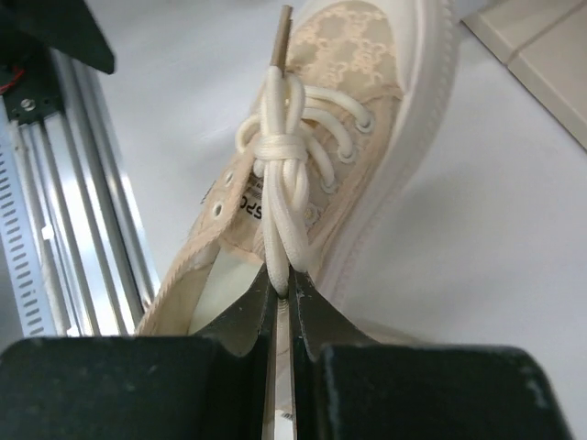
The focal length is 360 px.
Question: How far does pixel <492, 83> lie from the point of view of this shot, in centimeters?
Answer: 35.3 cm

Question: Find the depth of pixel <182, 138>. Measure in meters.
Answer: 0.399 m

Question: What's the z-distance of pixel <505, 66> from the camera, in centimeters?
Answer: 35.3 cm

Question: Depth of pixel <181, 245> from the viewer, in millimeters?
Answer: 383 mm

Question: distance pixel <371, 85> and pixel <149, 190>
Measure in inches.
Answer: 11.9 in

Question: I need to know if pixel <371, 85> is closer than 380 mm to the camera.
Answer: yep

